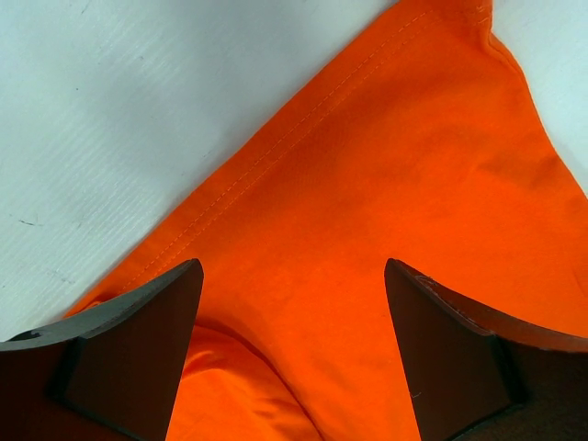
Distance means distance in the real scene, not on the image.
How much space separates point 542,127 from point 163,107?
0.204 metres

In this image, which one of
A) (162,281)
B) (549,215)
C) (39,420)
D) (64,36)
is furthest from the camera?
(549,215)

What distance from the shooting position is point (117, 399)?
0.273 feet

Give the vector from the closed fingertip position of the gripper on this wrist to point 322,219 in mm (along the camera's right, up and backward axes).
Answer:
(22, 22, -49)

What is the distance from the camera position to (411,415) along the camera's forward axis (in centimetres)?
25.3

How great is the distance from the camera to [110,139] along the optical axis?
17.5 cm

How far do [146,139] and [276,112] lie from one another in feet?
0.212

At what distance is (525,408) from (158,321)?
0.091 metres

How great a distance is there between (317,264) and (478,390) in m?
0.135

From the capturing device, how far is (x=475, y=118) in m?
0.189

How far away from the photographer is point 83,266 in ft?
0.640

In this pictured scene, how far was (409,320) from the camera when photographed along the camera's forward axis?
0.393 feet

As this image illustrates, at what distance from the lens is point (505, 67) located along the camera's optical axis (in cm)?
17.9

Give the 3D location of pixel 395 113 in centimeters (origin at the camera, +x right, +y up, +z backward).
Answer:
(5.7, 5.8, -18.4)

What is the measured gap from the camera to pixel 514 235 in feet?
0.711

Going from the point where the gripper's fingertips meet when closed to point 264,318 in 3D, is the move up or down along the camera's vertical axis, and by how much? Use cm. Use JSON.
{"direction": "down", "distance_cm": 3.6}

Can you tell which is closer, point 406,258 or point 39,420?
point 39,420

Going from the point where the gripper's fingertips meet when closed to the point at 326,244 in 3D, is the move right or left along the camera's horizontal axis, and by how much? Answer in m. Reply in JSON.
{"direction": "right", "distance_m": 0.025}

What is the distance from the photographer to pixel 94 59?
0.536 ft

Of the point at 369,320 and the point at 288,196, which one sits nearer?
the point at 288,196

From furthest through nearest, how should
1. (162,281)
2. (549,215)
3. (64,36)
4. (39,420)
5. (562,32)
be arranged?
(549,215) → (562,32) → (64,36) → (162,281) → (39,420)

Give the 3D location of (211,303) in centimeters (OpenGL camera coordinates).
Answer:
(-4.1, -4.3, -20.6)

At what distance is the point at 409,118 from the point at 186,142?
0.376 ft

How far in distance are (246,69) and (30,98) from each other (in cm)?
9.9

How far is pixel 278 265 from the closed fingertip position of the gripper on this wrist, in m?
0.054

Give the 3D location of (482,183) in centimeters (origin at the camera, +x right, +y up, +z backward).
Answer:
(11.3, 2.5, -20.2)

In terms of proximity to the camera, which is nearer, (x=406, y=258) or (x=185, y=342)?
(x=185, y=342)
